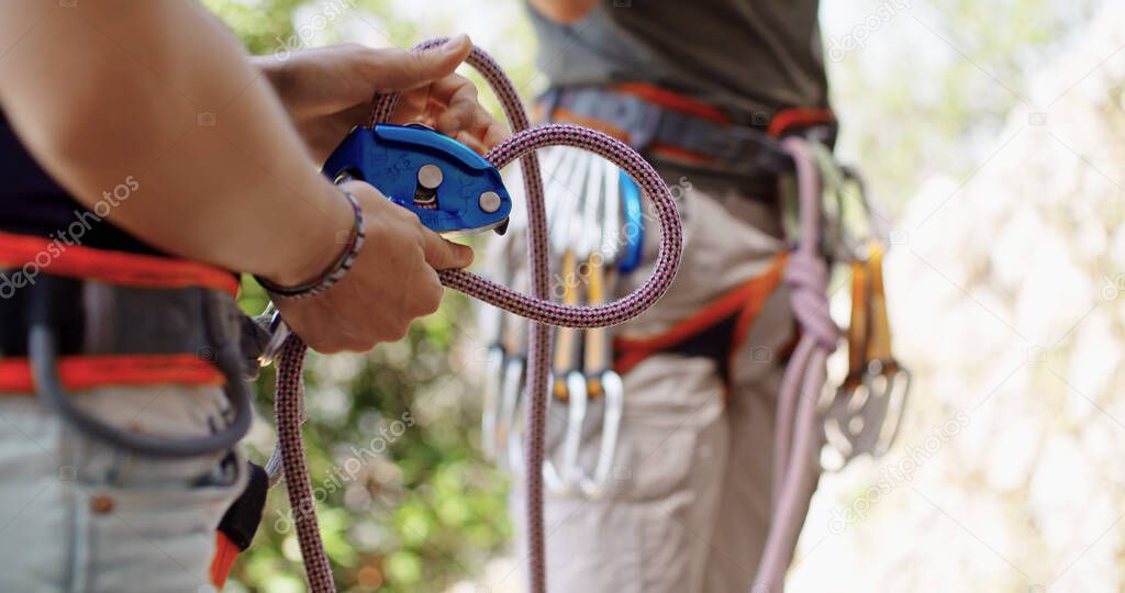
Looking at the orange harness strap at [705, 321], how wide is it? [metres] 0.05 metres
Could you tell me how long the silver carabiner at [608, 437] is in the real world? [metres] 0.11 metres
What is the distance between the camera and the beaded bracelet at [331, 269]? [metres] 1.01 metres
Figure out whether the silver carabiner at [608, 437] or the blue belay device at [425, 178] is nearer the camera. The blue belay device
